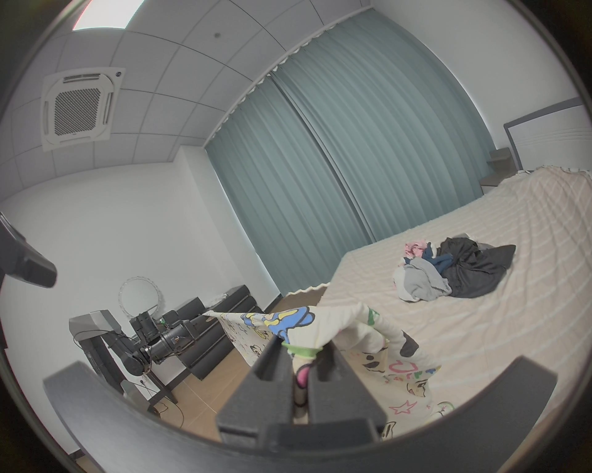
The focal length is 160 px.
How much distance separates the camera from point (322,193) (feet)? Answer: 5.8
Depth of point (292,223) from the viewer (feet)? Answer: 6.7
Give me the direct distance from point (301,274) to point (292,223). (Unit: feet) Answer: 2.4
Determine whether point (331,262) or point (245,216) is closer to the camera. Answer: point (331,262)
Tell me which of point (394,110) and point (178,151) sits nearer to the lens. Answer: point (394,110)
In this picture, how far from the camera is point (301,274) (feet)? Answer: 7.3
